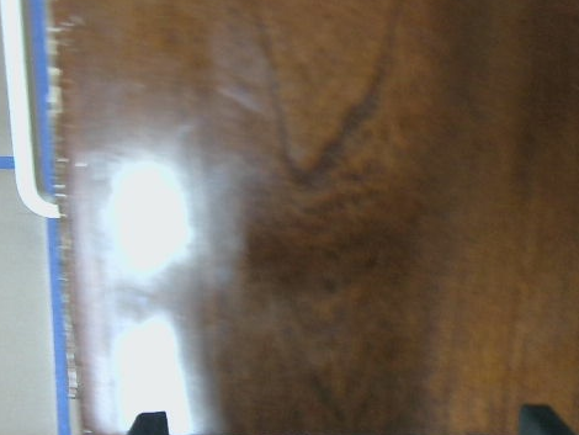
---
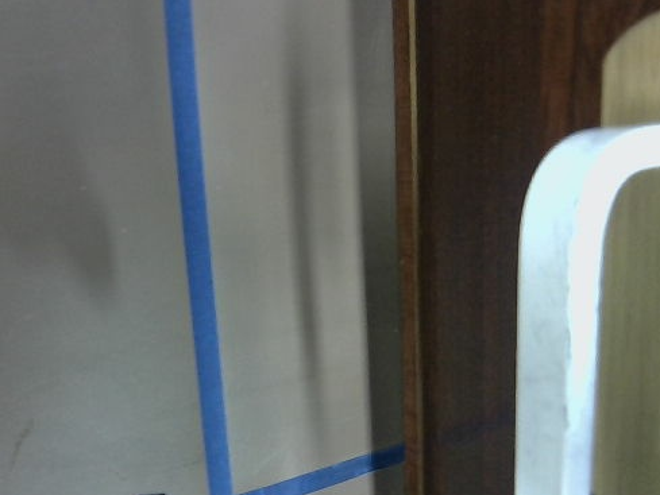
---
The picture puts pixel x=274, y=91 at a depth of 25 centimeters.
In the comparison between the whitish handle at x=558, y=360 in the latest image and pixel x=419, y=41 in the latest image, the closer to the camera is the whitish handle at x=558, y=360 in the latest image.
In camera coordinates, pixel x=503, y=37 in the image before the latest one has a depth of 23 centimeters.
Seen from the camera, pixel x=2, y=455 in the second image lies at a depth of 21 centimeters.
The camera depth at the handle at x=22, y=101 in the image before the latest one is 28 centimeters.
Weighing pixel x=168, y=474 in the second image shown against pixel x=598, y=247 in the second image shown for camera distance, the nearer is pixel x=598, y=247 in the second image shown.
